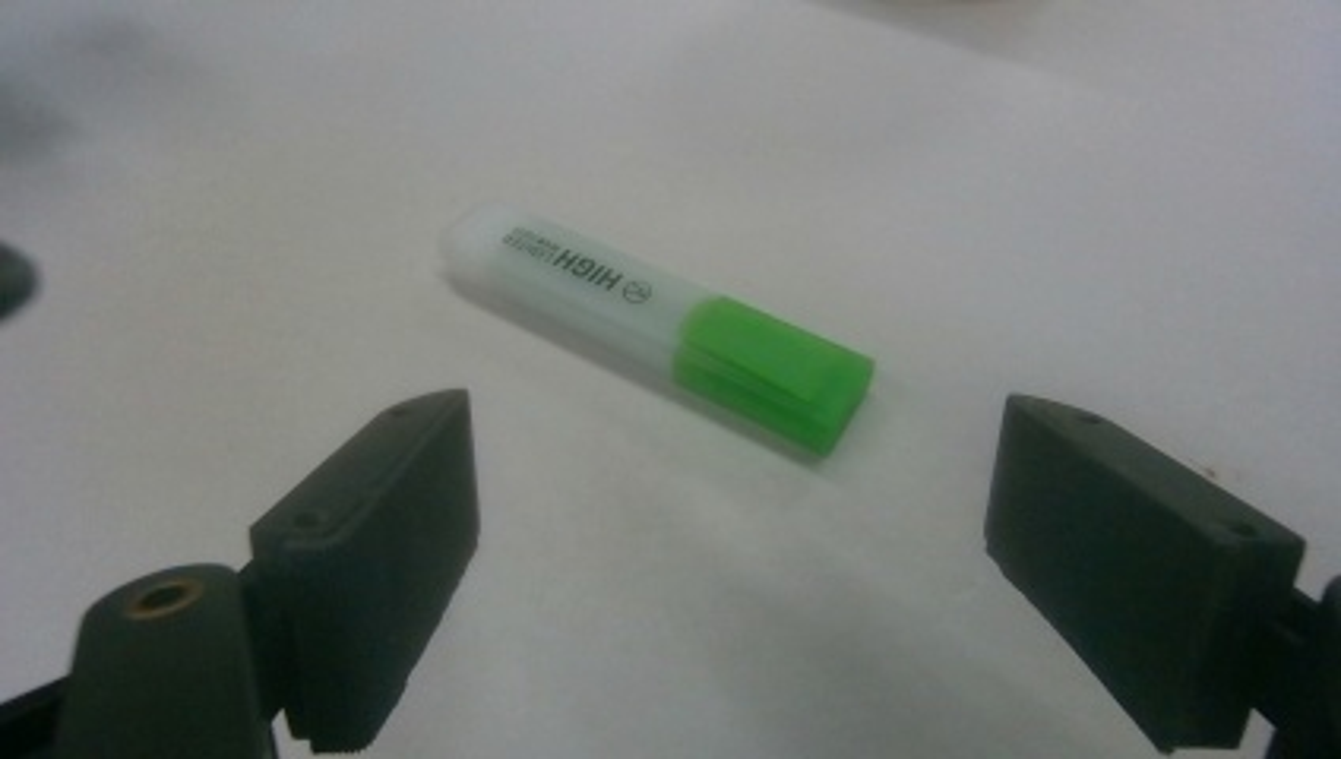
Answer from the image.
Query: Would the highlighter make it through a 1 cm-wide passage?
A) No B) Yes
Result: A
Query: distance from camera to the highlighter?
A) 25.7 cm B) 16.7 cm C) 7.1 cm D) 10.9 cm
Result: B
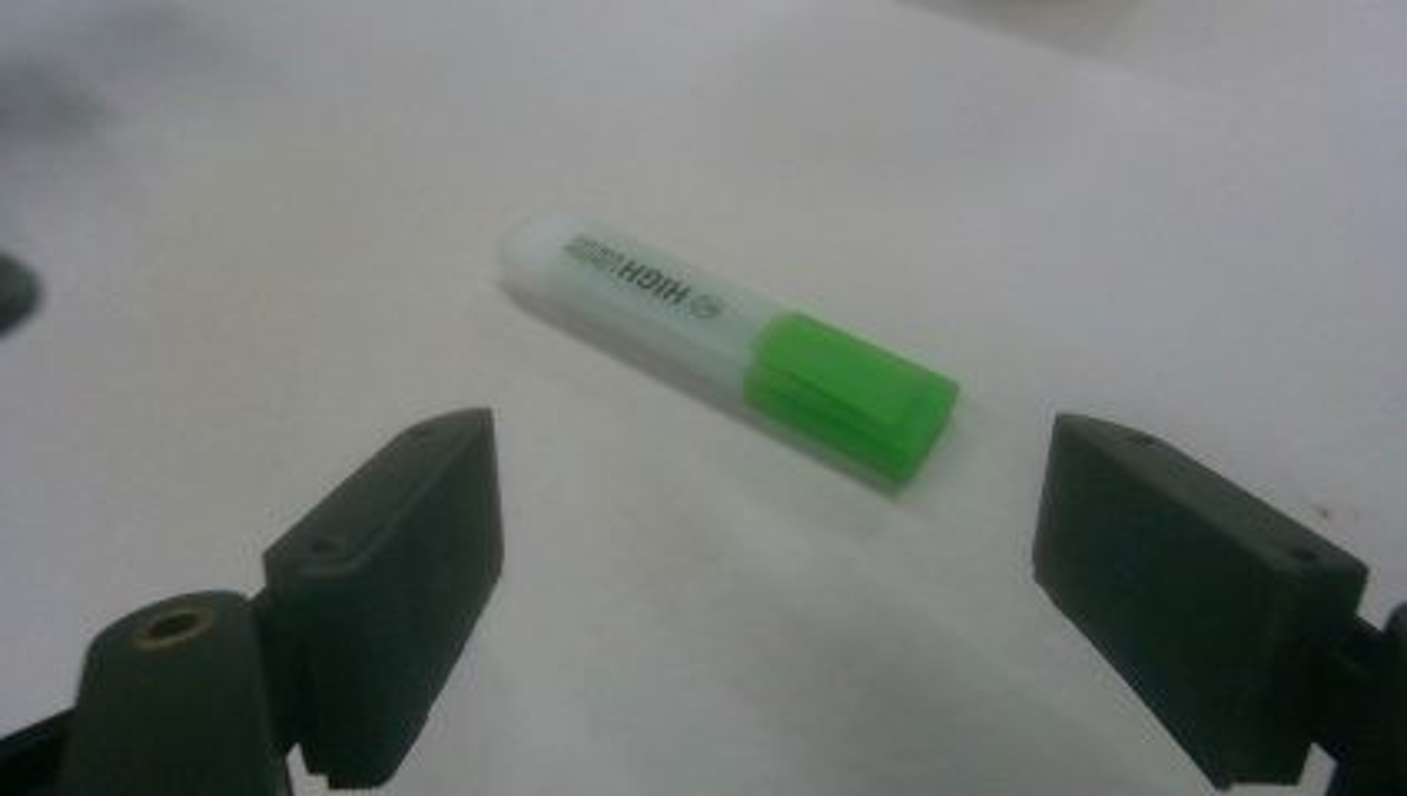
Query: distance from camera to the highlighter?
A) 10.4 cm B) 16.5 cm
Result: B
